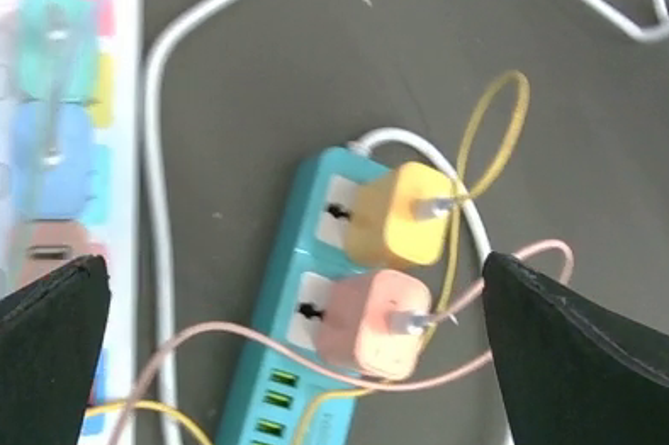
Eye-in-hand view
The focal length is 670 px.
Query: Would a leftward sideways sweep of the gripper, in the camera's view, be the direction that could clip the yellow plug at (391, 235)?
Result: no
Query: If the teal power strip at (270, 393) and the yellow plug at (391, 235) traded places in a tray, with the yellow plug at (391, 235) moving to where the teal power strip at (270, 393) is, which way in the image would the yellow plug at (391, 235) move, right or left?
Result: left
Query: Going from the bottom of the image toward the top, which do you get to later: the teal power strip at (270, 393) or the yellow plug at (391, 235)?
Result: the yellow plug
